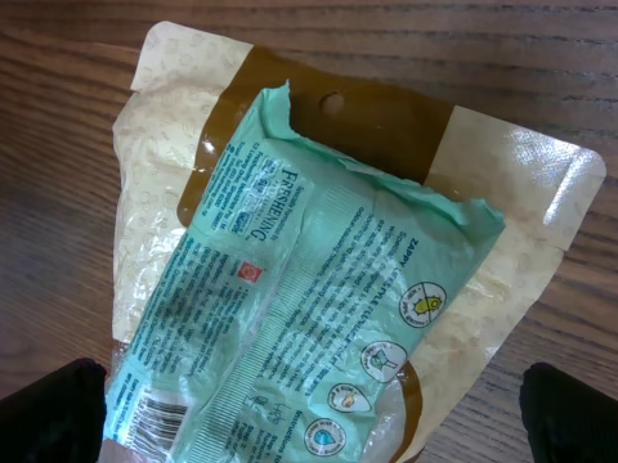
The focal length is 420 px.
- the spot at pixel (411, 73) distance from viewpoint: 12.4 centimetres
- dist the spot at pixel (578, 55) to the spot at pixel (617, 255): 5.5 centimetres
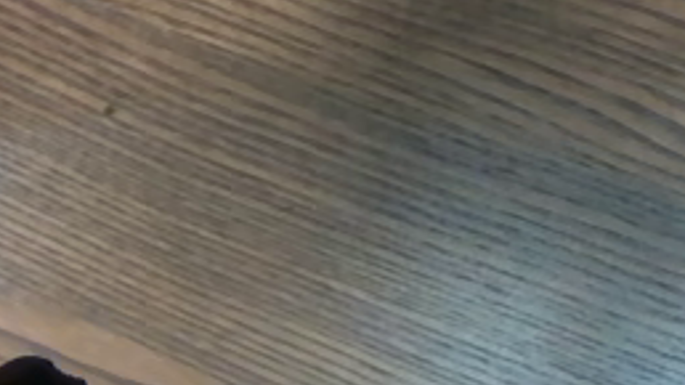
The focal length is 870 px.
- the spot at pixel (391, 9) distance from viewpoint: 18.4 centimetres
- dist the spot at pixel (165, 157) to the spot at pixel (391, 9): 7.4 centimetres
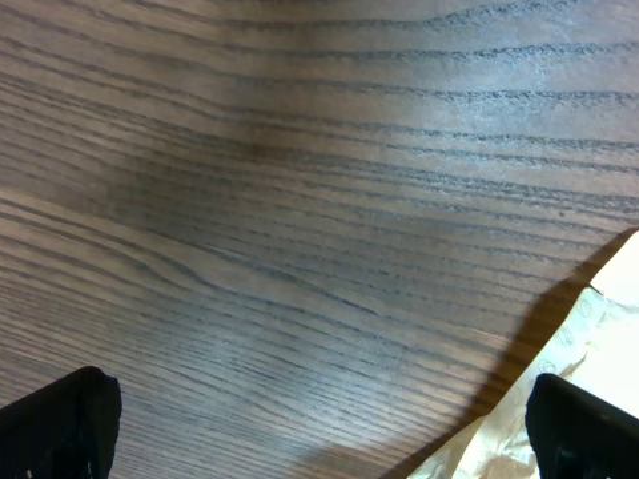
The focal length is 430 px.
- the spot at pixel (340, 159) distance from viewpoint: 14.6 centimetres
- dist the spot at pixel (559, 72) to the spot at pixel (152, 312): 16.4 centimetres
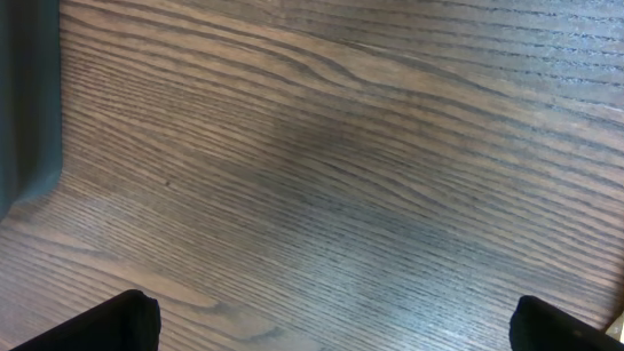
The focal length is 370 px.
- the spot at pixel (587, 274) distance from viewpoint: 15.6 centimetres
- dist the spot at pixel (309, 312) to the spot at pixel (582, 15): 18.9 centimetres
